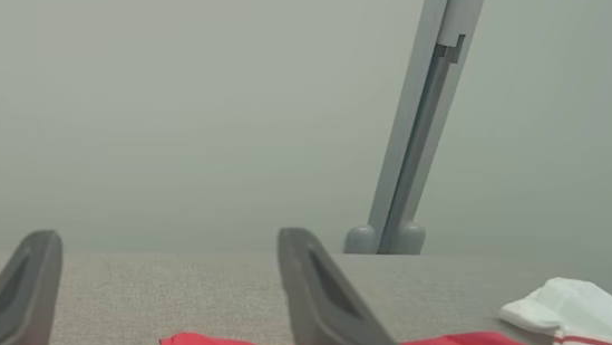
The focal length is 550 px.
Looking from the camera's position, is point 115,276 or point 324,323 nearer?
point 324,323

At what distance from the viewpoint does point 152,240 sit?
2.302ft

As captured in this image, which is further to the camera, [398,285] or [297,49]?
[297,49]

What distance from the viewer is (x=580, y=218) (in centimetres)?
89.7

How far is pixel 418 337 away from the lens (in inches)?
14.71

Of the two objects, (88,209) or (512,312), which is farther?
(88,209)

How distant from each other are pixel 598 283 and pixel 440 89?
0.323 meters

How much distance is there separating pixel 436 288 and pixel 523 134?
0.433 metres

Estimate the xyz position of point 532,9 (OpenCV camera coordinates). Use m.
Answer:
(0.265, -0.194, 0.736)

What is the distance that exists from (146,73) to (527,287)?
435 mm

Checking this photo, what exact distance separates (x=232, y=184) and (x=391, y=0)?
0.287 m

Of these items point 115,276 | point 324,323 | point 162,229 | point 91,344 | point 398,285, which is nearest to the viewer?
point 324,323

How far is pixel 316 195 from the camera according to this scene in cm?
75.5

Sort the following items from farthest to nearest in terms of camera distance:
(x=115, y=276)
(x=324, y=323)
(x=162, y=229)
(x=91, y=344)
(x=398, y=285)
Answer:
(x=162, y=229) → (x=398, y=285) → (x=115, y=276) → (x=91, y=344) → (x=324, y=323)

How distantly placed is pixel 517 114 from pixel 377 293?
18.04 inches

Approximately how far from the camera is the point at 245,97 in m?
0.666

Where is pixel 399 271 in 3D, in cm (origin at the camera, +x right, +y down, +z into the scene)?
(7.4, 8.2, 46.7)

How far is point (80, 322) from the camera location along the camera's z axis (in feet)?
1.067

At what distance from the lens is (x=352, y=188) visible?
2.519 feet

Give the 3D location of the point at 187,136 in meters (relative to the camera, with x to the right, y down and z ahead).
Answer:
(-0.144, -0.044, 0.661)

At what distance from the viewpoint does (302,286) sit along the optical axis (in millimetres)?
95

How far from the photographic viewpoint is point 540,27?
29.49 inches

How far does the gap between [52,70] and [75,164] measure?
0.117 m
